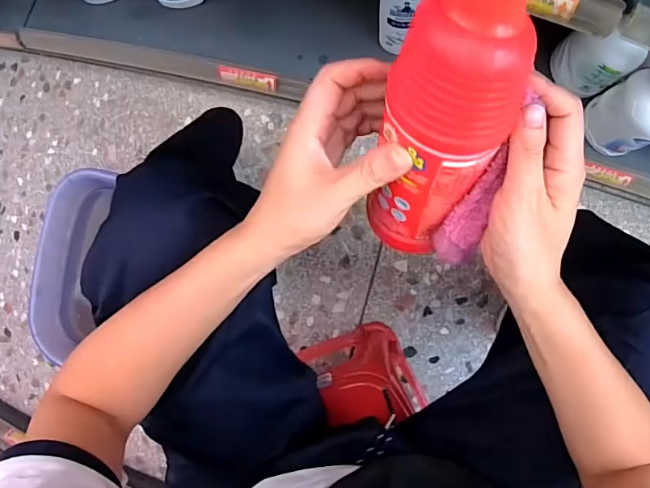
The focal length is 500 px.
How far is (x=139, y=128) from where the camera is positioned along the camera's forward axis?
0.88m

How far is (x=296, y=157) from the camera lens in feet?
0.96

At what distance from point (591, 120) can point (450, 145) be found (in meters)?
0.53

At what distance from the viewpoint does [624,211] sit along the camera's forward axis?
2.634ft

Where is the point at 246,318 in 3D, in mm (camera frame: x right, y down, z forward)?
(-66, 62, 411)

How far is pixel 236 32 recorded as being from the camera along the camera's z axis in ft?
2.36

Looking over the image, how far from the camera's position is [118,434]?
33.0cm

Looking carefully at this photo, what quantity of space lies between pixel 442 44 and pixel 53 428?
13.19 inches

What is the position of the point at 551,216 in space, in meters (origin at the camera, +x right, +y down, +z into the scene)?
(0.128, -0.014, 0.260)

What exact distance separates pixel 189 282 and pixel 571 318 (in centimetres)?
25.5

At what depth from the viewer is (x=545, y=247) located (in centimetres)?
26.7

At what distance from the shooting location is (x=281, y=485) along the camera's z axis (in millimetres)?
420

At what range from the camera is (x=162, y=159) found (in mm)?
417

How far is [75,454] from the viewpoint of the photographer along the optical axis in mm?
259

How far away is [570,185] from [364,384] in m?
0.47

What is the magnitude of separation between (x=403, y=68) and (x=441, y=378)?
0.70m

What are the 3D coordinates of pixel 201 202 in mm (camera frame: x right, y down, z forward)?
(-96, -31, 375)

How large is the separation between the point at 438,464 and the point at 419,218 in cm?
24.7
